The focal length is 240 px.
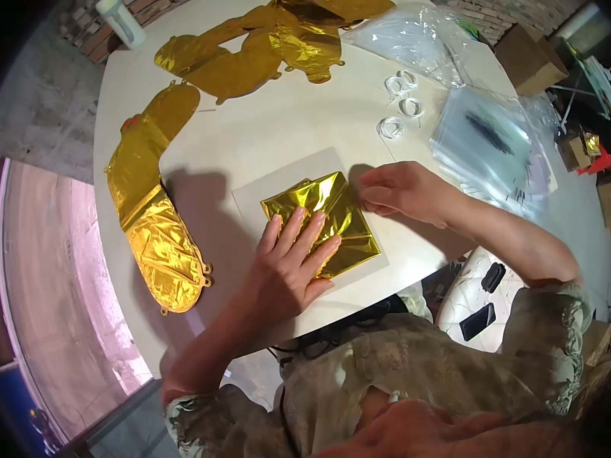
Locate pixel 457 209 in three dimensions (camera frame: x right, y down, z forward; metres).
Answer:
(0.157, -0.022, 0.208)

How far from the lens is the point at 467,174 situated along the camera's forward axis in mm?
319

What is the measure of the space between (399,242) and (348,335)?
0.551 feet

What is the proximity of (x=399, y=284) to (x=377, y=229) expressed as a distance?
89 mm

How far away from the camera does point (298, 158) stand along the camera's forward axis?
34.2cm

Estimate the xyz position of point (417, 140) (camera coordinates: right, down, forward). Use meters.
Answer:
(0.179, -0.148, 0.335)

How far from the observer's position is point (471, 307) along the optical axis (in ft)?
2.025

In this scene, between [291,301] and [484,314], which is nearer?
[291,301]

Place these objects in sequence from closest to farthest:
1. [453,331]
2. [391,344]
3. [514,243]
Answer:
[514,243] < [391,344] < [453,331]

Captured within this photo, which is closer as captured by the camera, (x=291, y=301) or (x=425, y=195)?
(x=425, y=195)

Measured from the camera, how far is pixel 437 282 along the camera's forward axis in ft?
3.283

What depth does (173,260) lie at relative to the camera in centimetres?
33.3

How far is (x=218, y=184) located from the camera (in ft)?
1.136

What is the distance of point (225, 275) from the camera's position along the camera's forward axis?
329mm

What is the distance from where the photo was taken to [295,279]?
11.71 inches

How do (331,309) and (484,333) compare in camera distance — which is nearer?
(331,309)

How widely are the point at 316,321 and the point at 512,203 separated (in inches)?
15.69

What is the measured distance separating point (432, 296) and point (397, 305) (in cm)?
67.3

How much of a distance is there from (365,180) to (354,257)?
0.152 metres

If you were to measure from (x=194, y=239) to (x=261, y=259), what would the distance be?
0.120 m

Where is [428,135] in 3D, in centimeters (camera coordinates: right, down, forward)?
(20.2, -16.1, 33.5)

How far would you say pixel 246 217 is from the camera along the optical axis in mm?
339

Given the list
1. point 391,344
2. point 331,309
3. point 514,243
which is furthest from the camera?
point 331,309
